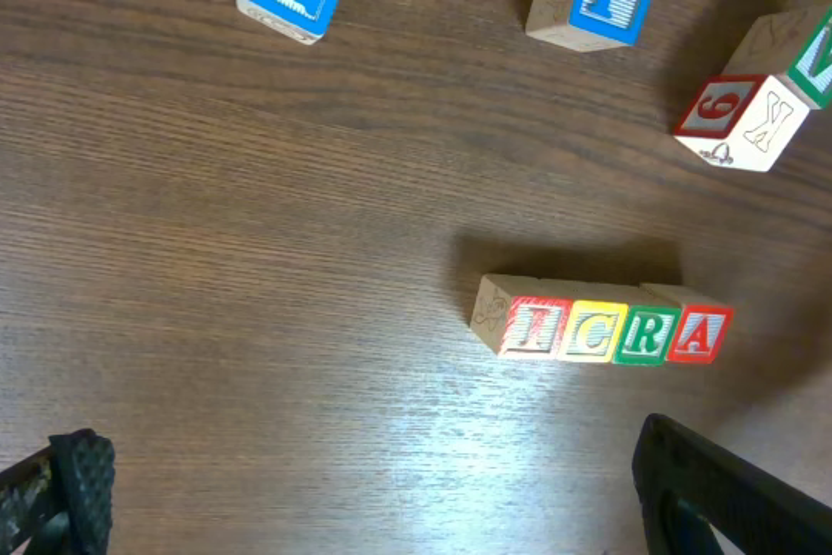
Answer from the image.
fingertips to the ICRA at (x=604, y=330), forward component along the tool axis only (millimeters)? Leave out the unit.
123
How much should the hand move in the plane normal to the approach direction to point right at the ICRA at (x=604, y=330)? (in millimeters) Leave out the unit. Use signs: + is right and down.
(+113, +49)
